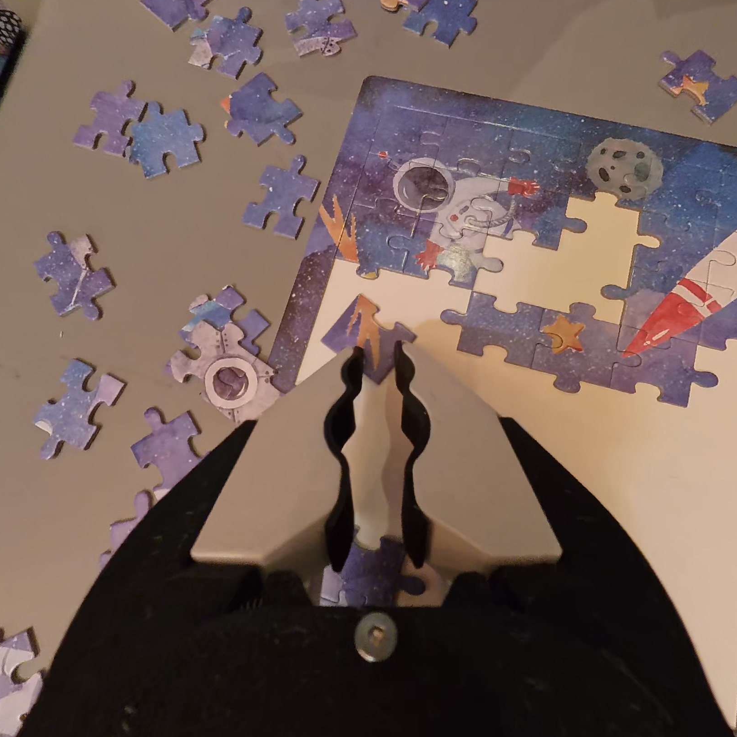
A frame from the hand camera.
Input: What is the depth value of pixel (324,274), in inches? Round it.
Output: 7 inches.
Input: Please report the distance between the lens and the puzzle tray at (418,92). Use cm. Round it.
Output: 19 centimeters.
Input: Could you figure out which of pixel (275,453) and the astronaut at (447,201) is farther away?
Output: The astronaut at (447,201).
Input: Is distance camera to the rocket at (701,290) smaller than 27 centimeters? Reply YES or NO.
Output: YES.
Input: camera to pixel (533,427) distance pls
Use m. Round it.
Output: 0.14 meters.
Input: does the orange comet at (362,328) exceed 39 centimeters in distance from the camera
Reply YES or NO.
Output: NO.
